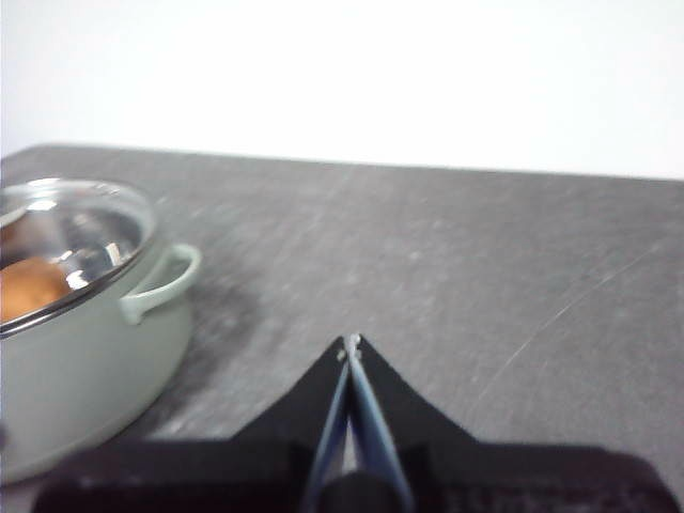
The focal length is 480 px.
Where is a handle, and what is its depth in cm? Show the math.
Location: (136, 304)
Endpoints: (127, 322), (197, 249)
Span in pixels = sqrt((197 - 127)^2 + (322 - 249)^2) = 101 px
Physical span ≈ 7.2 cm
Distance = focal length * physical span / span in pixels = 480 * 7.2 / 101 = 34.2 cm
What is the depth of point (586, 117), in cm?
71.1
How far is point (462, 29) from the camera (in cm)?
69.5
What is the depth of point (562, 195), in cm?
69.1
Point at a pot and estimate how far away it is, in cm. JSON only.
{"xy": [91, 355], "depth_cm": 32.2}
